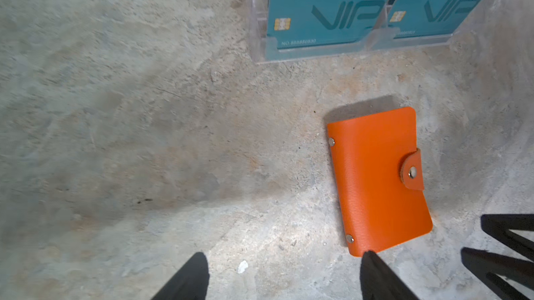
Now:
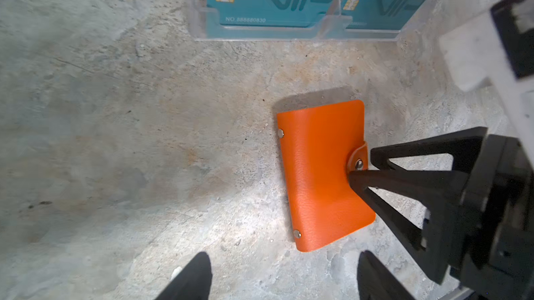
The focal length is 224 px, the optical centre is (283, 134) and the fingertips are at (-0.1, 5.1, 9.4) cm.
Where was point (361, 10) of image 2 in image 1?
[409, 19]
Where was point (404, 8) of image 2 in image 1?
[455, 12]
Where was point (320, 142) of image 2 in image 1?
[371, 149]
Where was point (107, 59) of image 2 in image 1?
[191, 85]
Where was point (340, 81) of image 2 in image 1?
[388, 89]
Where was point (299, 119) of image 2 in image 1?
[348, 128]
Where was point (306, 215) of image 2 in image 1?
[358, 220]
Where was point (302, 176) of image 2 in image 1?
[353, 182]
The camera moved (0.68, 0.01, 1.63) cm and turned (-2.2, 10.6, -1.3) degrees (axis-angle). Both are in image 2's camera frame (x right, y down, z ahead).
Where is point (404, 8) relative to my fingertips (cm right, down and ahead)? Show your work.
In image 1: (455, 12)
Lens distortion: small
Without the rotation = (455, 12) rotated by (2.2, -10.6, 1.3) degrees = (402, 18)
Parallax in y = 18 - 8 = 10 px
Pixels from centre = 18 - 134 = -116 px
Depth = (focal length * move down - pixels from centre * move ahead) / parallax = (224 * 0.01 - (-116) * 1.63) / 10 = (2.24 - (-189.08)) / 10 = 191.32 / 10 = 19.1 cm
Right of the camera: about 10.3 cm
Down from the camera: about -10.2 cm
Offset = (right, down, depth) - fingertips = (10.3, -10.2, 19.1) - (-0.1, 5.1, 9.4) = (10.4, -15.3, 9.7) cm
Is that point where the fingertips would close? no
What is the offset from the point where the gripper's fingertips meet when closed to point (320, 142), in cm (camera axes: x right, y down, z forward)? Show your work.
In image 1: (371, 149)
Lens distortion: small
Without the rotation = (371, 149) rotated by (2.2, -10.6, 1.3) degrees = (326, 141)
Parallax in x = 326 - 320 = 6 px, too small to triangulate
Depth: about 17.7 cm
Right of the camera: about 3.0 cm
Down from the camera: about 0.5 cm
Offset = (right, down, depth) - fingertips = (3.0, 0.5, 17.7) - (-0.1, 5.1, 9.4) = (3.1, -4.6, 8.3) cm
Is that point where the fingertips would close? no
